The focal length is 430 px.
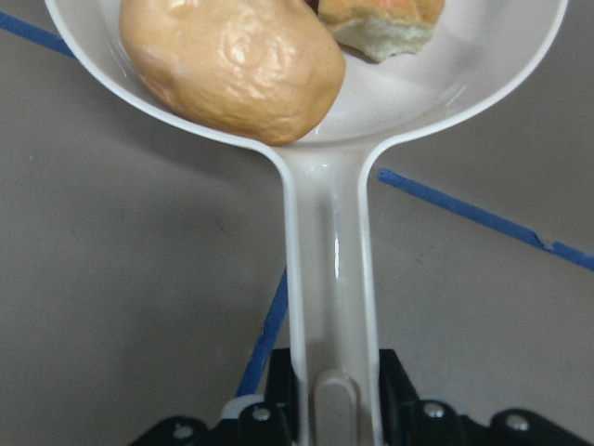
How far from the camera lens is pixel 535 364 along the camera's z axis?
0.898ft

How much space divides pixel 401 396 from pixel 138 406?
16.6 cm

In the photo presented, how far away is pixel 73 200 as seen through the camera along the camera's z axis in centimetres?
24.8

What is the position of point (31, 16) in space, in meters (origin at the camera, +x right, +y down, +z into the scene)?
(-0.166, -0.129, 0.264)

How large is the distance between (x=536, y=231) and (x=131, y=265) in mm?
262

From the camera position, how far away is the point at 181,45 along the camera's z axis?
7.11 inches

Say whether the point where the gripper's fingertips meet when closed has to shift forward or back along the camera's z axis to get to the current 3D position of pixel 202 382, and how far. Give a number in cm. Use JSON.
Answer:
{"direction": "forward", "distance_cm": 8.1}

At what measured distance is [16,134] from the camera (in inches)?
9.84

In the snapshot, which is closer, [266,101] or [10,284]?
[266,101]

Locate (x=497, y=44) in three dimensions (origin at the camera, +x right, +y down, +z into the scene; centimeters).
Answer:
(9.6, -8.8, 20.9)

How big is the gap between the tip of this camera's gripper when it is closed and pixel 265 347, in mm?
96

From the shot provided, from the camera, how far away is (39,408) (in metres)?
0.225

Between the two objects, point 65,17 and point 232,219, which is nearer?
point 65,17

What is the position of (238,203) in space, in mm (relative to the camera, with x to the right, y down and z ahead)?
(-38, -13, 263)

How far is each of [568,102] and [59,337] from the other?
0.370 m

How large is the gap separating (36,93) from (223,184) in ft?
0.403

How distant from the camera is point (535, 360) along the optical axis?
0.900ft

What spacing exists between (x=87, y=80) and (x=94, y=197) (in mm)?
74

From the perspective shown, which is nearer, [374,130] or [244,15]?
[244,15]

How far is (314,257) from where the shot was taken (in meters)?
0.151

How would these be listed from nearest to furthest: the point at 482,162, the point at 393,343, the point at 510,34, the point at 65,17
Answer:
the point at 65,17, the point at 510,34, the point at 393,343, the point at 482,162

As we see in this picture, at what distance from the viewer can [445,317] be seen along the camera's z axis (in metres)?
0.270

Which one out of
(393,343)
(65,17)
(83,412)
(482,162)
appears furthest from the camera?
(482,162)

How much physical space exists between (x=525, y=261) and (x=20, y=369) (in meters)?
0.308

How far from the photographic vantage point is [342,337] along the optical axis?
146mm

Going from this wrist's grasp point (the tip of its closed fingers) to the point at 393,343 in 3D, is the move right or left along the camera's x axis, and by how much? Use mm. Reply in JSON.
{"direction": "right", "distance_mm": 45}

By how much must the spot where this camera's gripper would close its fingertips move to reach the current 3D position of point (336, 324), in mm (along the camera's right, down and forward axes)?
(0, -23, -13)
